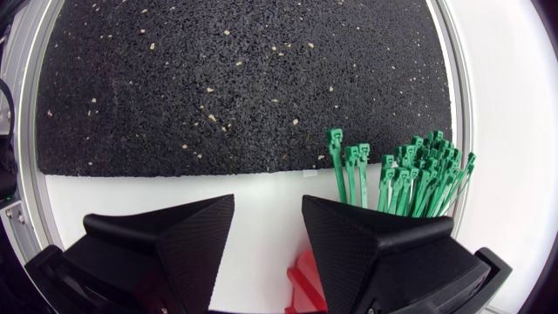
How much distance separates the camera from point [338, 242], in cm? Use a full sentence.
Relative to the camera, point [338, 242] sits at a depth of 6.7 centimetres.

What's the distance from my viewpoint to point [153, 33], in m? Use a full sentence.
From the lens, point [153, 33] is about 0.118 metres away.

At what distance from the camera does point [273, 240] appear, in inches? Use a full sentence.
Measured from the camera, point [273, 240] is 6.8 inches away.

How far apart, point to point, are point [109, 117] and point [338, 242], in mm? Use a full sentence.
From point [109, 117] to point [338, 242] it is 168 millimetres.

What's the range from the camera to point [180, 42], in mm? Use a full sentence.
In this image, the depth of point [180, 42] is roughly 126 millimetres.

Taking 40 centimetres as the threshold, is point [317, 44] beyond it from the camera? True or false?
false

